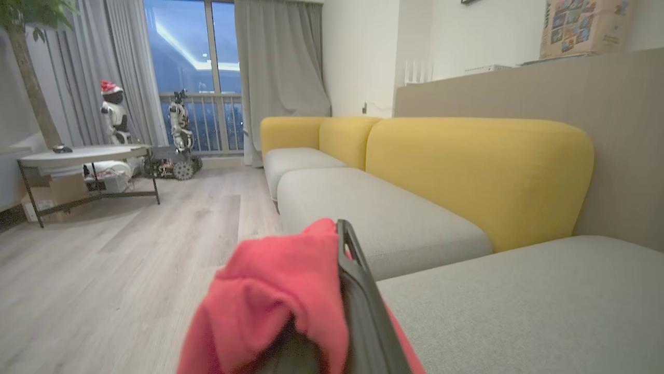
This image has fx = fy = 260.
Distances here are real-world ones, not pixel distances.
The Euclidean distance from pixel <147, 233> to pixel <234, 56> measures 9 feet.
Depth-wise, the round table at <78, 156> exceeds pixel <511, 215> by 3 feet.
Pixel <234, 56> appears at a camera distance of 11 feet.
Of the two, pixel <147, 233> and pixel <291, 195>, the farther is pixel <147, 233>.
